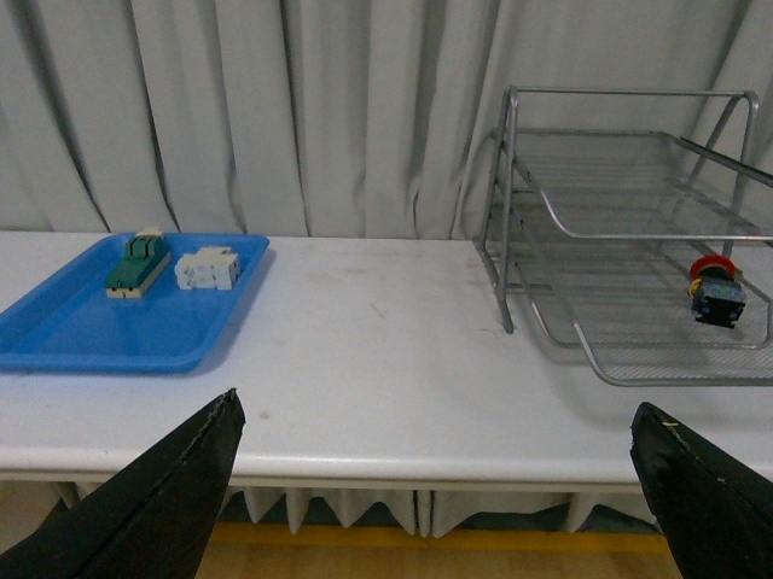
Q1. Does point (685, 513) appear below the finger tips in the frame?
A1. yes

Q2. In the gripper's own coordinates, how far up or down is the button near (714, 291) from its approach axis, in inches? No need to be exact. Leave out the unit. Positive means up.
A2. -6

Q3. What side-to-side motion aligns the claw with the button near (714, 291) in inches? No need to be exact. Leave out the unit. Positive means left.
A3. -11

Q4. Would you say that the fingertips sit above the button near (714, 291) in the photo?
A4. no

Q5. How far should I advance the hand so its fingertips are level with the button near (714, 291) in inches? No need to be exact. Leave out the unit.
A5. 12

